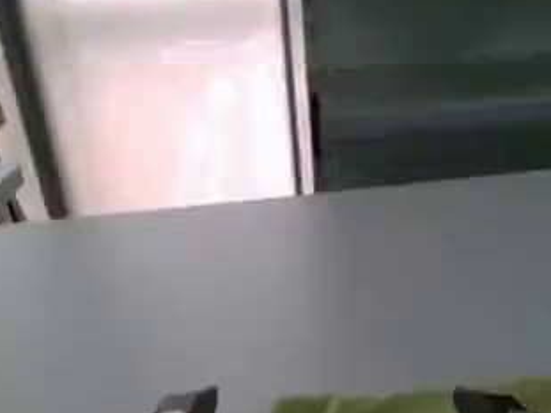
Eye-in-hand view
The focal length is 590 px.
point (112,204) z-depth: 1717 mm
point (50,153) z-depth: 1653 mm
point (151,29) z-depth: 1544 mm
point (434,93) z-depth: 1113 mm
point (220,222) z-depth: 467 mm
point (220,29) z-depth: 1533 mm
